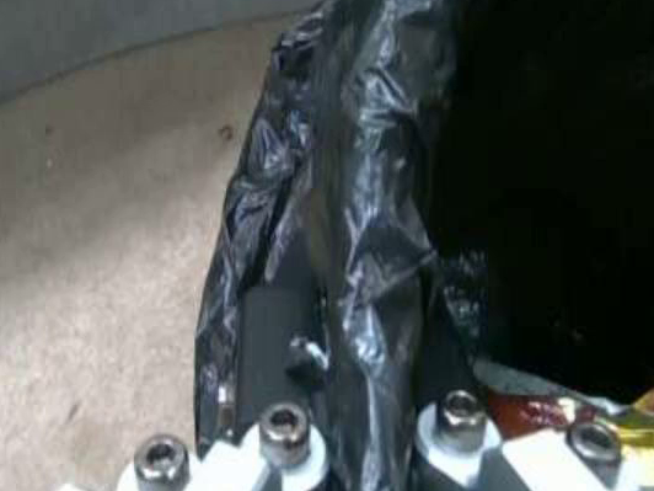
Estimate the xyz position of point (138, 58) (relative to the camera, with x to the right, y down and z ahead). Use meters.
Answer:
(-0.199, -0.148, 0.613)

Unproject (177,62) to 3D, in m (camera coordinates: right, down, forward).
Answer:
(-0.155, -0.142, 0.605)

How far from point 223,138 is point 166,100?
0.078 meters

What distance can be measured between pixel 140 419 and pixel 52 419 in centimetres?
6.8

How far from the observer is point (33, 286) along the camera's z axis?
1.526 ft

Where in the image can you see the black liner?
(387, 203)

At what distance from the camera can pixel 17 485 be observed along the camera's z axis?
38.2cm

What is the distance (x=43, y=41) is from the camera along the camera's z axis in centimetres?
58.0

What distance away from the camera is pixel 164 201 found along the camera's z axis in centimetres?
50.2

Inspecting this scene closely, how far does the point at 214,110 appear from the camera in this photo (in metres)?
0.565

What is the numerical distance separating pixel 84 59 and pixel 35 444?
0.339 meters

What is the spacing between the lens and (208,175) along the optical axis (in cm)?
51.4

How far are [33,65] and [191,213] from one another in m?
0.248

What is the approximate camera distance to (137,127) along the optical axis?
1.833 ft

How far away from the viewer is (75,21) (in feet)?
1.912
